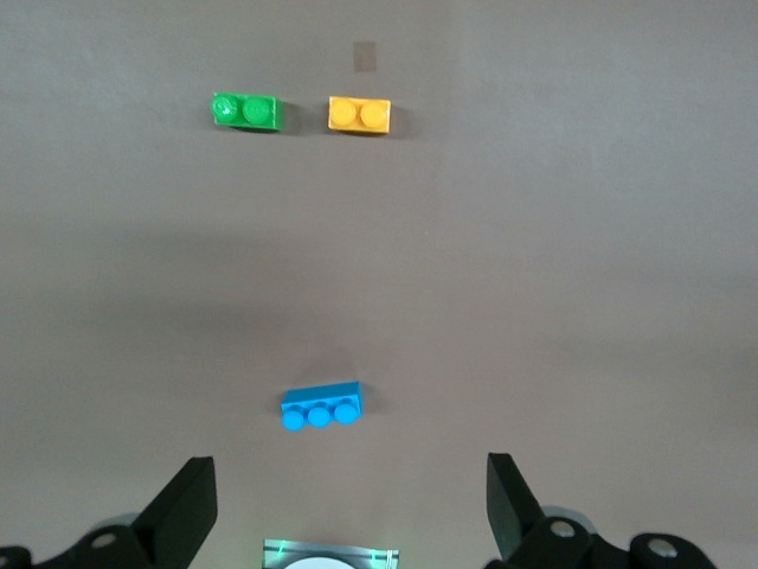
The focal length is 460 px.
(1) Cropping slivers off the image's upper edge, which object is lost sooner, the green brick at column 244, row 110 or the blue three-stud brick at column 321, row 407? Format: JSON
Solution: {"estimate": "the green brick"}
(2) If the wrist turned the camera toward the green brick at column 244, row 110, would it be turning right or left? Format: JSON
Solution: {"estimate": "left"}
